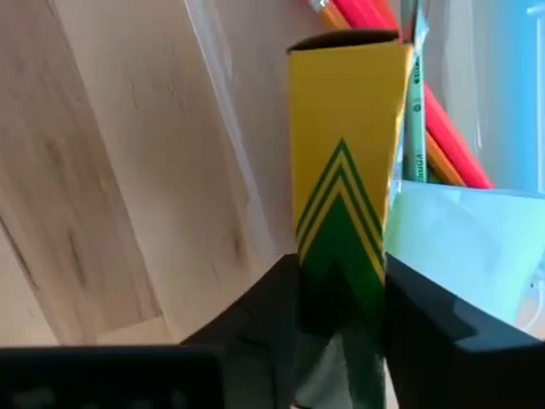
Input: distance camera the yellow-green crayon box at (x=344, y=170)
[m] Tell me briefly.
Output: Maybe 0.078 m.
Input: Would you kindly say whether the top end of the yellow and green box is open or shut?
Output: It's open.
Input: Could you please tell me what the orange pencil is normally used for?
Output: It is normally used for writing or drawing.
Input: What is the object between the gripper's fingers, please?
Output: It is a yellow and green cardboard box.
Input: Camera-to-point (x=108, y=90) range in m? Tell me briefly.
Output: Roughly 0.140 m from the viewpoint.
